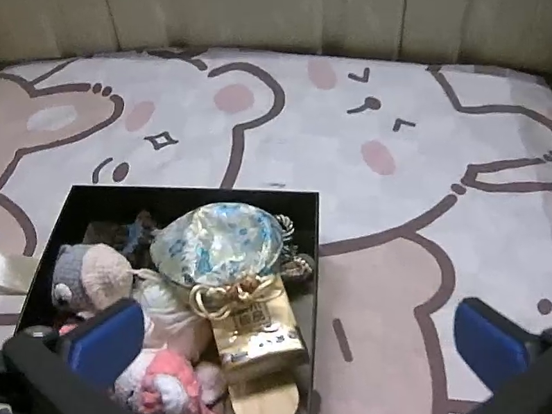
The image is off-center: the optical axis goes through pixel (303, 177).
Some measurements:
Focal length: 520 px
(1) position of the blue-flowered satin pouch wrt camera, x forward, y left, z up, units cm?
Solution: [33.3, 5.7, -4.5]
